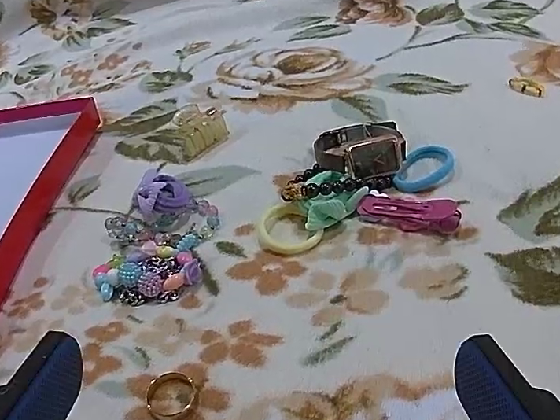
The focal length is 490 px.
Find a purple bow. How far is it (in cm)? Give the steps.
Location: (160, 195)
Endpoints: (134, 196), (188, 190)
Span in the image = √((188 - 134)² + (196 - 190)²) = 54 px
Real span ≈ 3.6 cm
Distance = focal length · real span / span in the image = 490 · 3.6 / 54 = 32.7 cm
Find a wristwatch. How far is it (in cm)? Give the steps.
Location: (362, 152)
Endpoints: (315, 158), (405, 146)
Span in the image = √((405 - 315)² + (158 - 146)²) = 91 px
Real span ≈ 5.8 cm
Distance = focal length · real span / span in the image = 490 · 5.8 / 91 = 31.2 cm
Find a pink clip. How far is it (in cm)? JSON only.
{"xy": [414, 216], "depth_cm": 25.6}
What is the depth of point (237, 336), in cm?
22.1
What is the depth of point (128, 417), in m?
0.190
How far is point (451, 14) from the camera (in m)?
0.462
